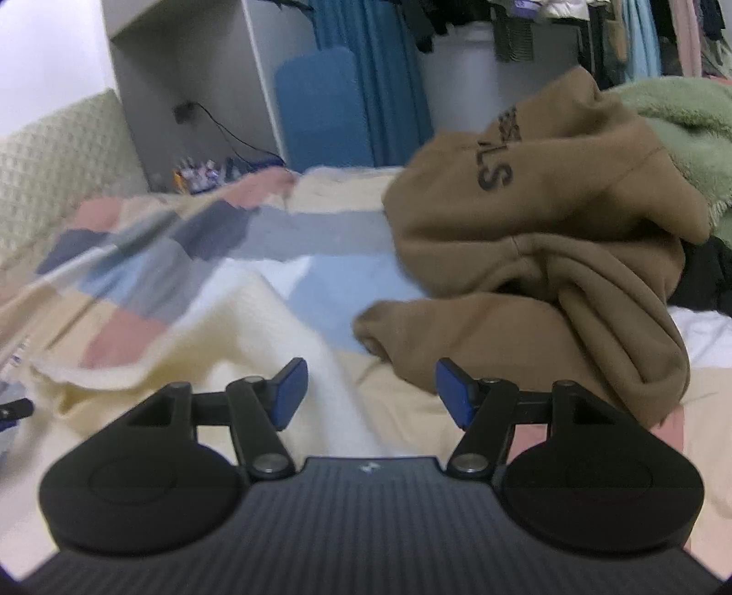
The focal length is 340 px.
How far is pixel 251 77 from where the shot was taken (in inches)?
47.35

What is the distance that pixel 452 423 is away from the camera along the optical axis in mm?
237

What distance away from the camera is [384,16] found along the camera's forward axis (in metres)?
1.528

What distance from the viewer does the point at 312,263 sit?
1.563 feet

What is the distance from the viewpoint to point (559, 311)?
27.3 centimetres

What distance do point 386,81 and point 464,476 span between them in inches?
87.25

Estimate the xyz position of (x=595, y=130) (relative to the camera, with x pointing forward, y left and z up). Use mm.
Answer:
(297, -270, 195)

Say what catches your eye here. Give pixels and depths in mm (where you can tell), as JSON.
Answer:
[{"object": "brown hoodie", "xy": [541, 257], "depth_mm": 281}, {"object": "green fleece", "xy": [678, 124]}]

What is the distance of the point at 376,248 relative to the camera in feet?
1.541

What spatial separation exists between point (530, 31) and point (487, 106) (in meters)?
0.680

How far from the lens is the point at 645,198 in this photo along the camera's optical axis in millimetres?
232

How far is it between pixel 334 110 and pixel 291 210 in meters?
0.857

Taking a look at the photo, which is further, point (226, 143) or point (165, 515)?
point (226, 143)

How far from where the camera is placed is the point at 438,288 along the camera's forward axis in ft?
1.119

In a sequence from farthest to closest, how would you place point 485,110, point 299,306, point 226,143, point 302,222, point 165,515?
point 485,110 > point 226,143 > point 302,222 > point 299,306 > point 165,515

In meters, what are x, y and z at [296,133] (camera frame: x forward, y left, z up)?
(1.354, 0.310, 0.719)

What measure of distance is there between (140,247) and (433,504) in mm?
795

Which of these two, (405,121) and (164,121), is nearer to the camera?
(164,121)
